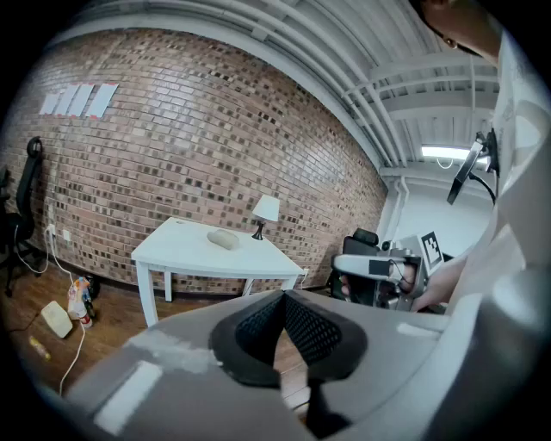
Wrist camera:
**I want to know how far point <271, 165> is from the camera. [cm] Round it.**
Approximately 104 centimetres.

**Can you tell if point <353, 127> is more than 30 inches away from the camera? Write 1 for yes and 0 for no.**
1

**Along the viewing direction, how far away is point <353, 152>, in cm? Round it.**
Point <353, 152> sits about 148 centimetres away.

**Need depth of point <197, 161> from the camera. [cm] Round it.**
Approximately 78 centimetres.

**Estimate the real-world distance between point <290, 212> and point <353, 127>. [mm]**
Straight line: 1489 millimetres.

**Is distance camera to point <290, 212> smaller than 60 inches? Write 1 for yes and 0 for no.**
1

